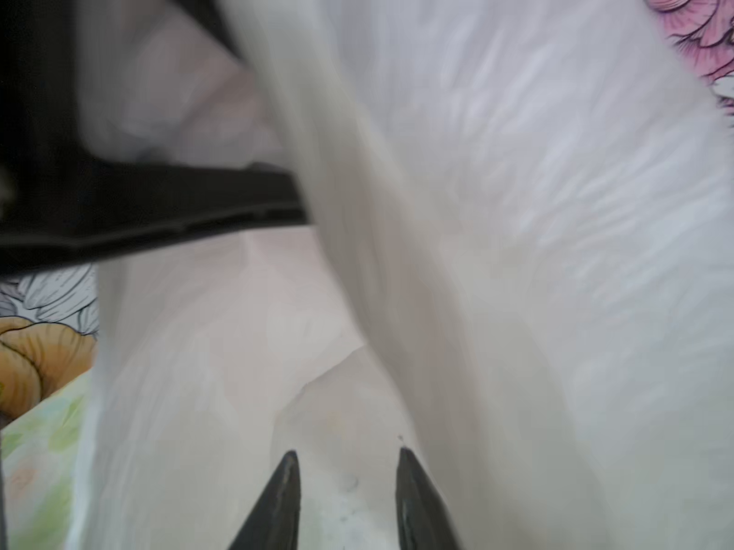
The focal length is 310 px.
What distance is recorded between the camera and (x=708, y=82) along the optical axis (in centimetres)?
35.2

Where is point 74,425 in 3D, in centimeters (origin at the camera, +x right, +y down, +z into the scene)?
(-34.6, 16.5, 33.3)

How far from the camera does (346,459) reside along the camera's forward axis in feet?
0.91

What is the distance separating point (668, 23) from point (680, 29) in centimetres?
1.2

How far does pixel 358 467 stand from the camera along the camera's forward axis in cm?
27.0

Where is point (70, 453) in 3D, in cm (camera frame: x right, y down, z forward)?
(-32.5, 18.3, 30.7)

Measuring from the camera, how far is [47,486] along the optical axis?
0.937 ft

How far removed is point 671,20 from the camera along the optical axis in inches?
13.86

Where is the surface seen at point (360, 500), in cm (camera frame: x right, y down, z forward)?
(-0.6, 17.9, 25.1)

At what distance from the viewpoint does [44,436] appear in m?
0.33

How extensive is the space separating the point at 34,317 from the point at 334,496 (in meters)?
0.44

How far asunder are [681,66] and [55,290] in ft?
2.54

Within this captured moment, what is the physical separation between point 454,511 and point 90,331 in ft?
1.71

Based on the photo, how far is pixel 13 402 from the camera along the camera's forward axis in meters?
0.38

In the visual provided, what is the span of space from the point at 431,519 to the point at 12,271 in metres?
0.09

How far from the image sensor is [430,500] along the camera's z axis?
7.0cm

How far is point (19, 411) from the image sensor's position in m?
0.39
